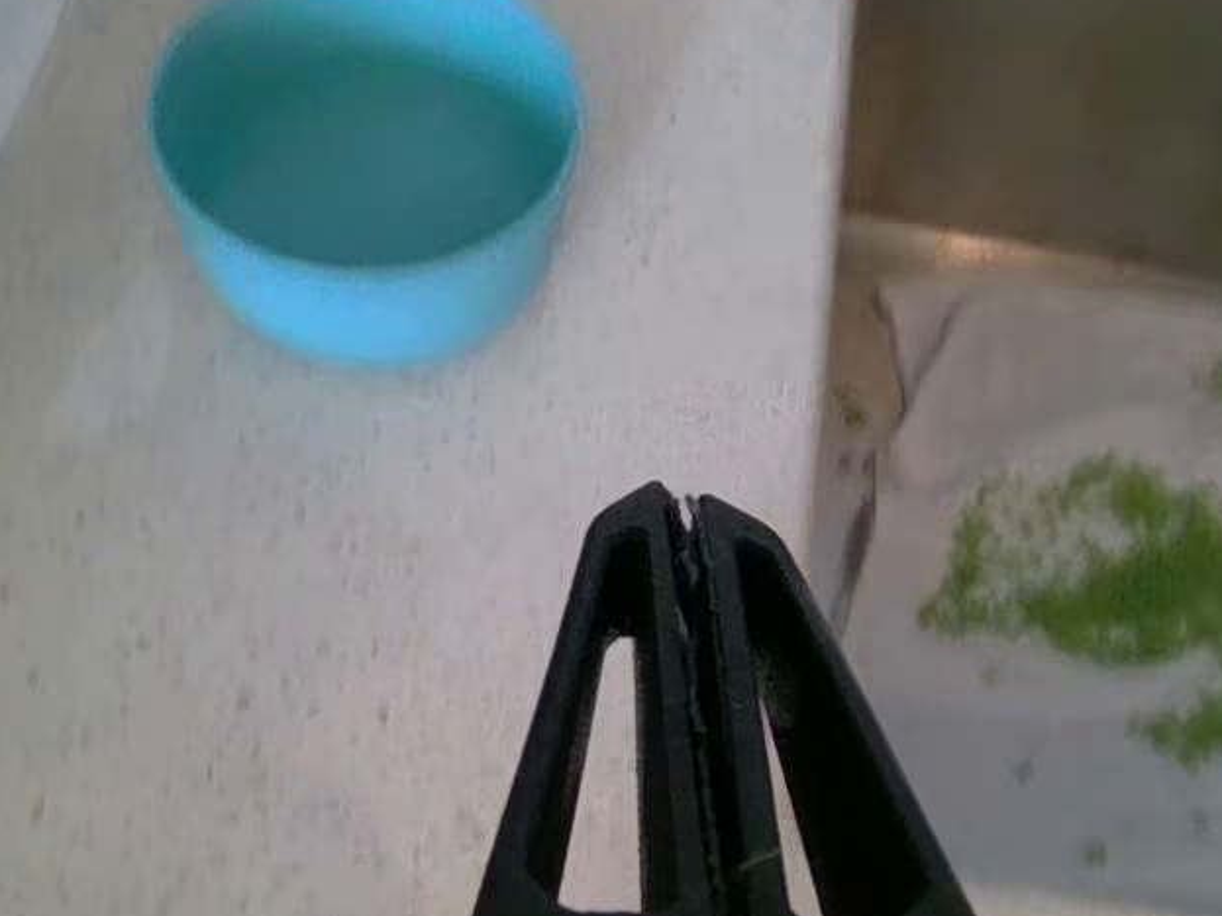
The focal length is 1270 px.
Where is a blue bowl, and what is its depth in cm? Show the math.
Pixel: (363, 101)
Opposite edges: (153, 155), (573, 155)
Apparent size = 573 − 153 = 420 px
Actual size ≈ 11.4 cm
Distance = focal length × actual size ÷ apparent size = 1270 × 11.4 ÷ 420 = 34.5 cm
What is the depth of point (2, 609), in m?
0.330
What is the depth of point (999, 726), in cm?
59.4
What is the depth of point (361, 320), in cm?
33.0
